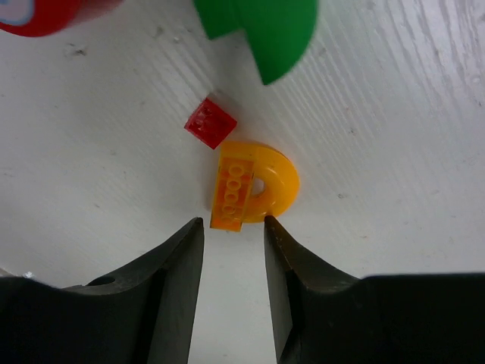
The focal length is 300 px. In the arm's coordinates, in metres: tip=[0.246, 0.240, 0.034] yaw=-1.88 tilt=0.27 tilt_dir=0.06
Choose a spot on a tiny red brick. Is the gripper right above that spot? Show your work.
Tiny red brick: at (211, 124)
Going straight down, the gripper lands at: (233, 221)
Offset right in the picture ~ -0.009 m
Offset up in the picture ~ 0.050 m
Picture right, in the arm's axes = (cos(yaw), sin(yaw)) = (cos(-1.88), sin(-1.88)) = (-0.304, -0.953)
Picture up, in the arm's axes = (-sin(yaw), cos(yaw)) = (0.953, -0.304)
Move = offset right * picture right + offset up * picture up = -0.009 * (-0.304, -0.953) + 0.050 * (0.953, -0.304) = (0.050, -0.007) m
Goal = tip + move = (0.246, 0.240) + (0.050, -0.007) = (0.296, 0.233) m
Distance to move = sqrt(0.050**2 + (-0.007)**2) = 0.050 m
Lined up (within 0.02 m)? 0.050 >= 0.02, so no
